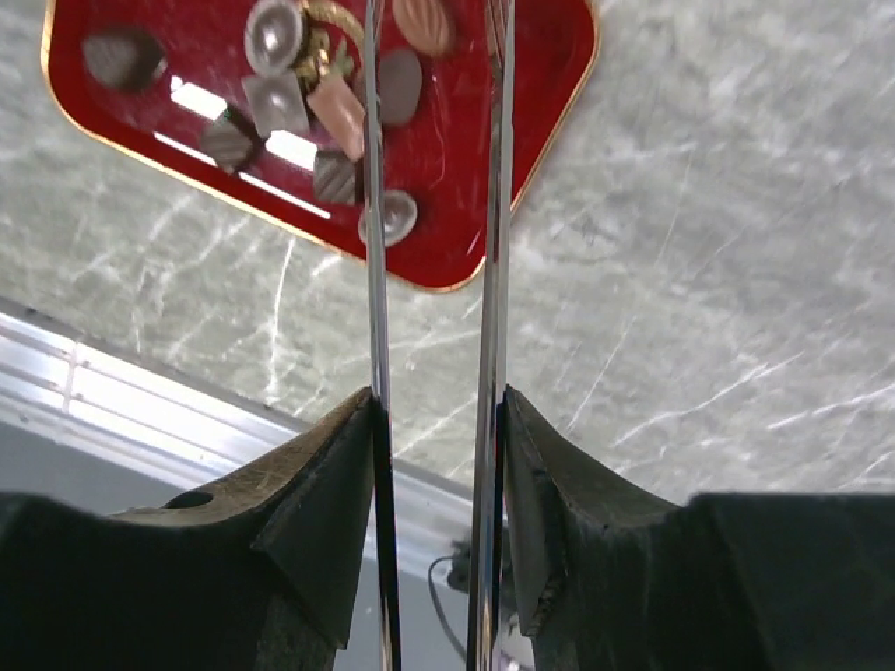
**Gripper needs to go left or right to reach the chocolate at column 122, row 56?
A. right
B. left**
B

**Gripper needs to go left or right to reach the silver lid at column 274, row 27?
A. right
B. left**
B

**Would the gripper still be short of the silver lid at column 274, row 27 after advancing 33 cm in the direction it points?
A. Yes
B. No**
B

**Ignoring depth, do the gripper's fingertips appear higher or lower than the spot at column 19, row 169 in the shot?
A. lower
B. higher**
A

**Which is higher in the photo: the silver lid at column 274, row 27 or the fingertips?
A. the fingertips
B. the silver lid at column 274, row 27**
B

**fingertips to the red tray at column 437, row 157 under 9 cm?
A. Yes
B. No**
B

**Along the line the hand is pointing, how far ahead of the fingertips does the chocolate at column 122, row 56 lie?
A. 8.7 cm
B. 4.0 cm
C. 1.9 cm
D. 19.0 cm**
D

